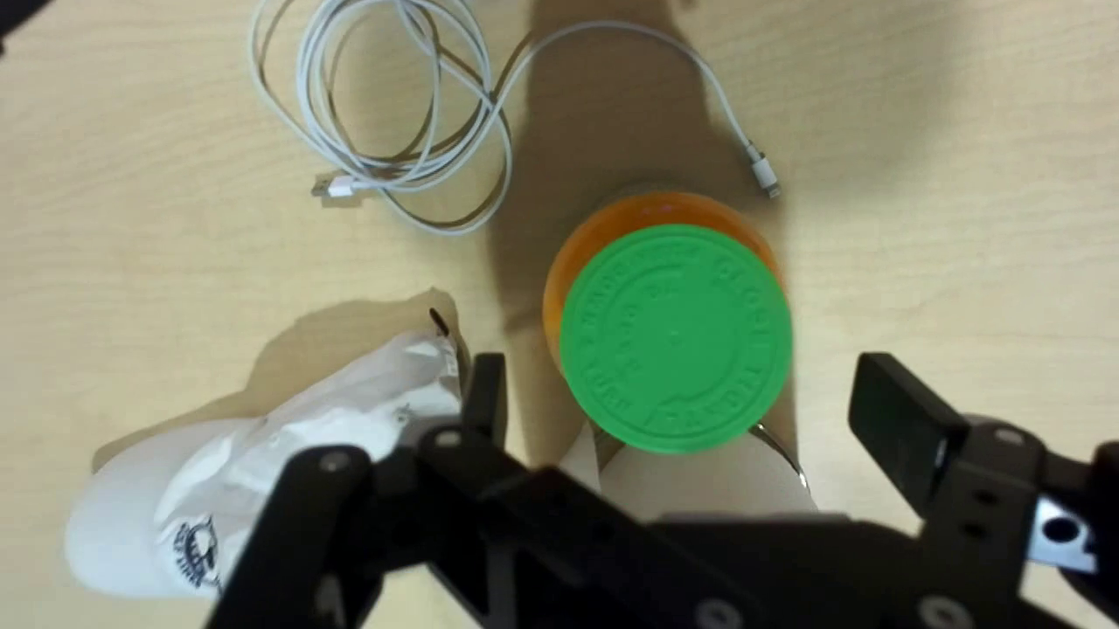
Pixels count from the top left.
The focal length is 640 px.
In reality, the green round lid at (677, 321) is 0.072 meters wide.
